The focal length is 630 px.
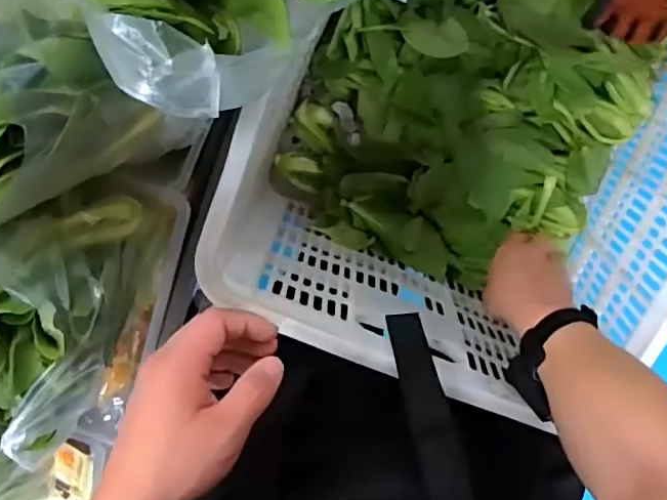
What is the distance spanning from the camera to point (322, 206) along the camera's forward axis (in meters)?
0.777

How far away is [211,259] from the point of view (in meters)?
0.521

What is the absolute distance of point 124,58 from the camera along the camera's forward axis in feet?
0.925

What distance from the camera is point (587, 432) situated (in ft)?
1.378

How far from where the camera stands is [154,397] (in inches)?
14.37

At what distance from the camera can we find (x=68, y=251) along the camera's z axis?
0.446 meters

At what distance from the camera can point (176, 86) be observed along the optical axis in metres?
0.280

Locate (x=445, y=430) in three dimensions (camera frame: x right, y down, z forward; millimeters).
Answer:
(82, 132, 446)

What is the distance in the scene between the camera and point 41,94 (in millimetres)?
335

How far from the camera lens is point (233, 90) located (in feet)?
1.095
